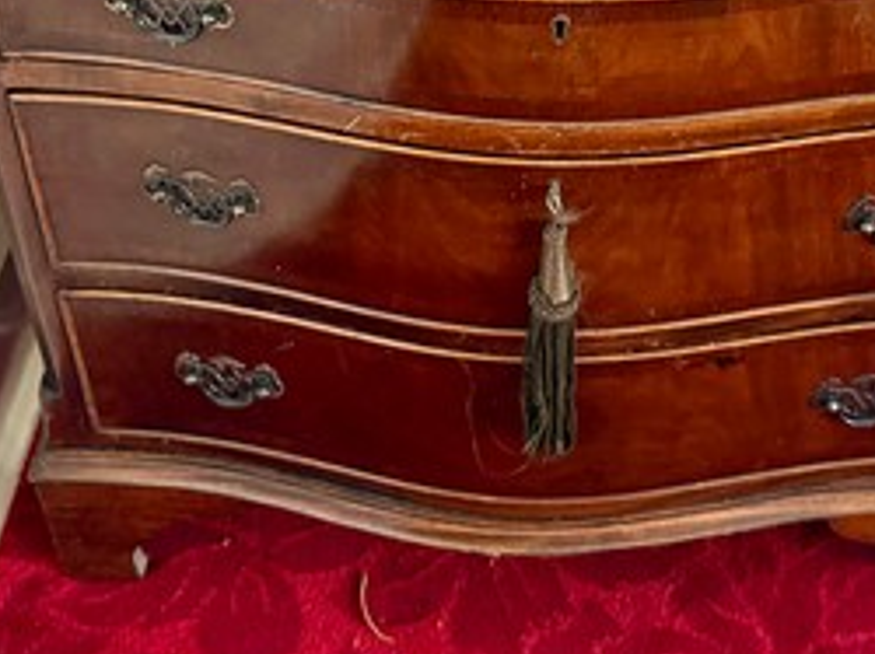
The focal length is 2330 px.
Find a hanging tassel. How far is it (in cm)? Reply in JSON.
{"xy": [551, 340], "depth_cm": 135.3}
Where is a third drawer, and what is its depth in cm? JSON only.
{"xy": [498, 211], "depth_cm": 133.6}
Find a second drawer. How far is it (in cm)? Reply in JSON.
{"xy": [565, 26], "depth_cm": 125.0}
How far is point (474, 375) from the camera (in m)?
1.422
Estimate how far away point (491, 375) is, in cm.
142.2
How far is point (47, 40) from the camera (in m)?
1.303
